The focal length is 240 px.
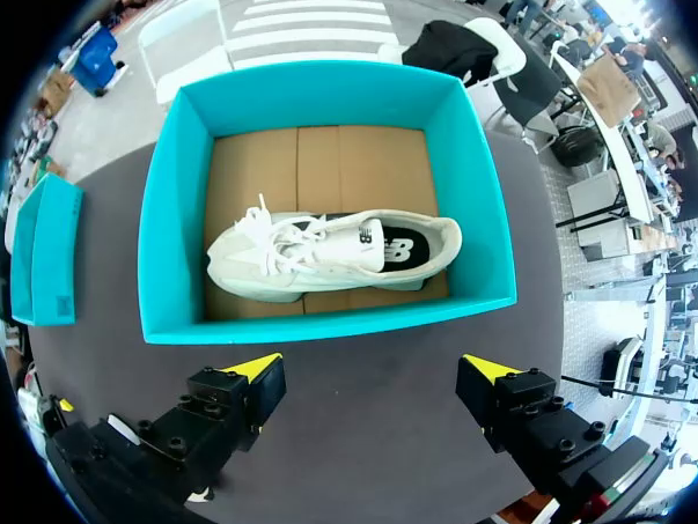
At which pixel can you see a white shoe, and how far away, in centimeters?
(332,257), 22.8 centimeters

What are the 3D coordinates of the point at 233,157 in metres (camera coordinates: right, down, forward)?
(-0.182, -0.161, 0.324)

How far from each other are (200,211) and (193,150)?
0.286ft

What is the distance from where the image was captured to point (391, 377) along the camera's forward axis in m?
0.32

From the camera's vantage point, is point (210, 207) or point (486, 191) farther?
point (210, 207)

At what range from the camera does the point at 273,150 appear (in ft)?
1.09

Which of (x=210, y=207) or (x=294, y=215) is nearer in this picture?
(x=294, y=215)

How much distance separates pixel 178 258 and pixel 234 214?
0.11 meters

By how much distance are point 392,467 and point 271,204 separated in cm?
46.2

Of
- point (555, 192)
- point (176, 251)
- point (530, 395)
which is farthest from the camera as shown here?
point (555, 192)

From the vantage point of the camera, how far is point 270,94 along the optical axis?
0.26m

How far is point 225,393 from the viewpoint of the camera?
64 mm

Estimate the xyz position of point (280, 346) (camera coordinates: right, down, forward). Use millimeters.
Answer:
(-94, 113, 308)

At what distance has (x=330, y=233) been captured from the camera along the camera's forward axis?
23.6cm

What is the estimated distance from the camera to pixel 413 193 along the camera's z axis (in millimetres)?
349

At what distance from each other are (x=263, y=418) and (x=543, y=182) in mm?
626

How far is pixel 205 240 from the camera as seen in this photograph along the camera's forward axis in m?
0.31

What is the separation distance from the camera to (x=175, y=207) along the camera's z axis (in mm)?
229
